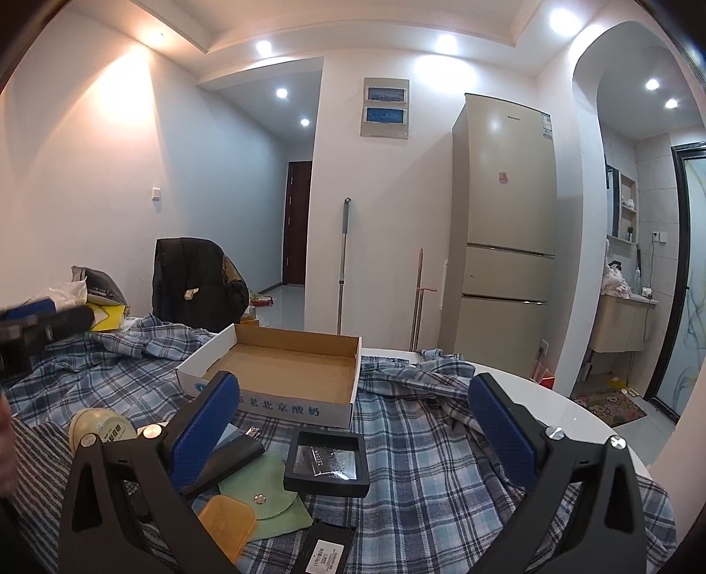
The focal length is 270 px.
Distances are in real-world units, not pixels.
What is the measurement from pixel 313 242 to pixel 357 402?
156.2cm

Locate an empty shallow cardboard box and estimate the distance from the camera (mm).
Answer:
[287,366], 423 mm

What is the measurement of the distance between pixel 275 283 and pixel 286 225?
39.96 inches

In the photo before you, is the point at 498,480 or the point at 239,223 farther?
the point at 239,223

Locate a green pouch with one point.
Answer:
(265, 499)

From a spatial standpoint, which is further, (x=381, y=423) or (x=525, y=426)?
(x=381, y=423)

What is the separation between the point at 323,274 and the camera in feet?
6.019

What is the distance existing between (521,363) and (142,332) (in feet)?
5.396

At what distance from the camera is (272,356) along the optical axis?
44.9 cm

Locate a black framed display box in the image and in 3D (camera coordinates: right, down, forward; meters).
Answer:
(327,462), at (-0.022, 0.148, 0.208)

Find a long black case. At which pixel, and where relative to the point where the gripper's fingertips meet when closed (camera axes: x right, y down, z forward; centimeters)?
(225, 457), offset (-11.7, 11.2, 6.7)

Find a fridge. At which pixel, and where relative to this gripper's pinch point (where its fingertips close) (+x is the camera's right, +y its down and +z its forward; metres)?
(503, 238), offset (0.741, -0.313, 1.031)

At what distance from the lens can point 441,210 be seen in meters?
1.638

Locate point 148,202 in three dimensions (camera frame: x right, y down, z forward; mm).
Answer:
(-1586, -721, 1591)

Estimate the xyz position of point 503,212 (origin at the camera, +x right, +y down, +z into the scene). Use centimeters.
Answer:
(73.9, -40.3, 113.5)

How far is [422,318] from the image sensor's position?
178.1 centimetres

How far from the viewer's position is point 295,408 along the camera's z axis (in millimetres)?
289

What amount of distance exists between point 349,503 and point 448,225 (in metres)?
1.712

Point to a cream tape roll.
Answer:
(102,426)

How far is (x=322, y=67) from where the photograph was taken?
1670mm

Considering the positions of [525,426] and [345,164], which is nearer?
[525,426]

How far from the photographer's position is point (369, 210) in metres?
1.713

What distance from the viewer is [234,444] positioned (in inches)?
8.50
